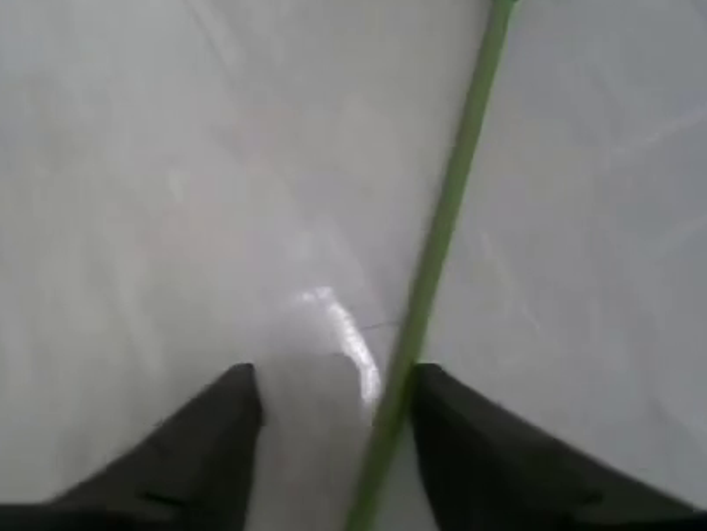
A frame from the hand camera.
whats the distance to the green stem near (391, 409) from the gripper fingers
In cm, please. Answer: 1.4
